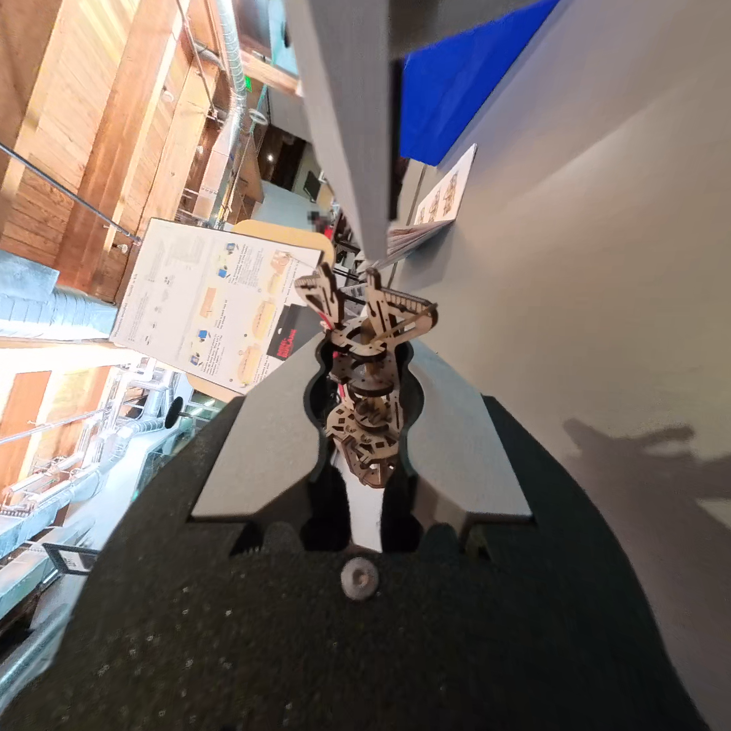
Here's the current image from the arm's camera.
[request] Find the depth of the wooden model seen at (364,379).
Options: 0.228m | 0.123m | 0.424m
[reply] 0.123m
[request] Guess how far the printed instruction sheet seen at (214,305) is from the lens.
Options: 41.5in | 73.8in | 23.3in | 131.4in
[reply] 23.3in
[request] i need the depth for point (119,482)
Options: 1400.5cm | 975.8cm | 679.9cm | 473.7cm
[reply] 473.7cm
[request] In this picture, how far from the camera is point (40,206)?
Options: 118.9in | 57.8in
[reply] 118.9in
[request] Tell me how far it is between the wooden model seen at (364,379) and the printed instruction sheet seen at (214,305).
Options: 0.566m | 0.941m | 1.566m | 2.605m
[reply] 0.566m
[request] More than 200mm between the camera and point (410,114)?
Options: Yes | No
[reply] Yes
